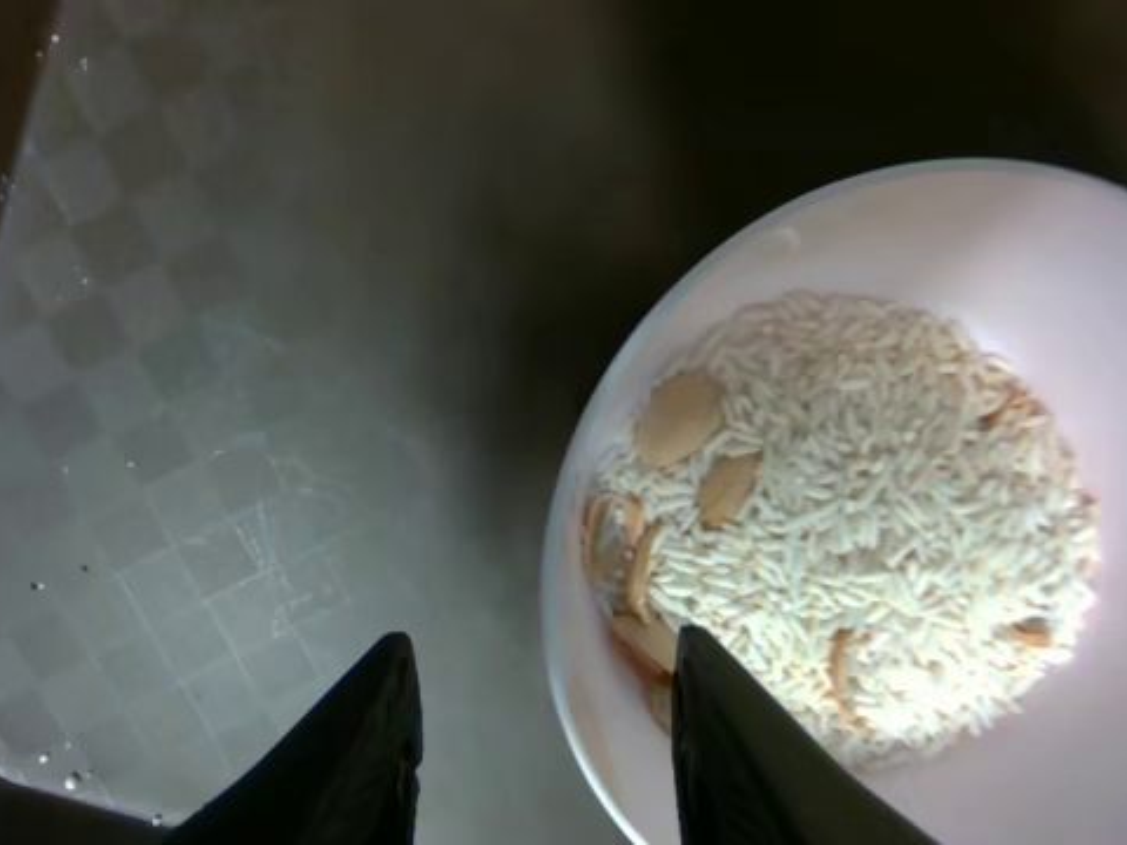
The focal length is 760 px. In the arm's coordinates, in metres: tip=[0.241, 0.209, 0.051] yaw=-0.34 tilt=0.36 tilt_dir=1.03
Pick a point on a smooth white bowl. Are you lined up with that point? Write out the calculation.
Smooth white bowl: pixel (1083, 282)
Where the gripper would land: (509, 571)
Offset right in the picture ≈ 0.092 m
Offset up in the picture ≈ 0.055 m
Picture right, in the arm's axes = (cos(yaw), sin(yaw)) = (cos(-0.34), sin(-0.34)) = (0.943, -0.333)
Picture up, in the arm's axes = (-sin(yaw), cos(yaw)) = (0.333, 0.943)
Move = offset right * picture right + offset up * picture up = 0.092 * (0.943, -0.333) + 0.055 * (0.333, 0.943) = (0.105, 0.021) m
New position = tip + move = (0.241, 0.209) + (0.105, 0.021) = (0.346, 0.230) m
Length of the move = sqrt(0.105^2 + 0.021^2) = 0.107 m
Lined up (within 0.02 m)? 0.107 >= 0.02, so no
